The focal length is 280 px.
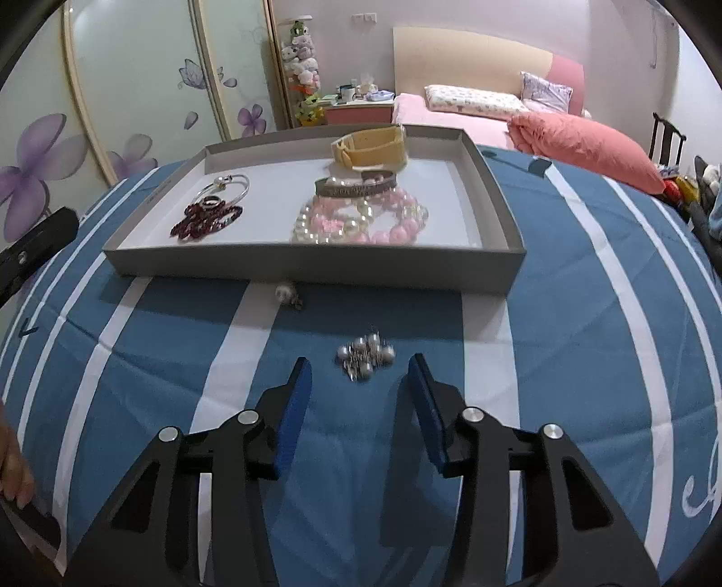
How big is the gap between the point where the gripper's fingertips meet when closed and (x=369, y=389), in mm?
10

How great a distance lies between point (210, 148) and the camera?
29.7 cm

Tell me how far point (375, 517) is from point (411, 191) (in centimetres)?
22.8

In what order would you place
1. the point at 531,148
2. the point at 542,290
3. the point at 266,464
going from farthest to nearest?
the point at 531,148 → the point at 542,290 → the point at 266,464

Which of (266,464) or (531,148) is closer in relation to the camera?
(266,464)

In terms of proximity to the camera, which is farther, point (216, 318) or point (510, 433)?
point (216, 318)

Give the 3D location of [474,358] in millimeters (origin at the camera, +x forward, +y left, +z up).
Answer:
(128, -56, -32)

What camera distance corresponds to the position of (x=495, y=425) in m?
0.07

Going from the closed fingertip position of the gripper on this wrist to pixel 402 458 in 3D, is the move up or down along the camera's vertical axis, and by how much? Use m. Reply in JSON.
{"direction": "down", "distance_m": 0.033}

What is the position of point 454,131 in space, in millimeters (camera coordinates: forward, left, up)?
(254, -102, 175)

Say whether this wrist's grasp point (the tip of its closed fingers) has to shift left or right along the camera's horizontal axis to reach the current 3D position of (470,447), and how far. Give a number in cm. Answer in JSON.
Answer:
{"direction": "right", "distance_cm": 3.0}

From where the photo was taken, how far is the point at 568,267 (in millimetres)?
160

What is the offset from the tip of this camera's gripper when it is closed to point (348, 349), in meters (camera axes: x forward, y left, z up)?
(0.004, 0.007, 0.009)

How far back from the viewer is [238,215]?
8.74 inches

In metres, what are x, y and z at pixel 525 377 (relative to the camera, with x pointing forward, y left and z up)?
(0.117, -0.082, -0.042)

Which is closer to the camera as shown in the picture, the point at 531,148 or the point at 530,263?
the point at 530,263

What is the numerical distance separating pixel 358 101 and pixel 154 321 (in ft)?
6.27

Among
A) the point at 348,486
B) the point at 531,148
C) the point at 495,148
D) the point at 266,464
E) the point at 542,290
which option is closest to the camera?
the point at 266,464

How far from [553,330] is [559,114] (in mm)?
1300

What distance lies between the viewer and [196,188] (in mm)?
282

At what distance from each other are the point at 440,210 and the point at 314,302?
121mm

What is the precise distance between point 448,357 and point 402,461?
55 mm

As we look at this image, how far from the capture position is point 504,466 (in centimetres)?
5.4

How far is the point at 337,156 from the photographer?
0.852 feet

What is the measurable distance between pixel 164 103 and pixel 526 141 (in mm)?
1632

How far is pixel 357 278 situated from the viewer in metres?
0.15

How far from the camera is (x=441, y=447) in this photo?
0.07 m
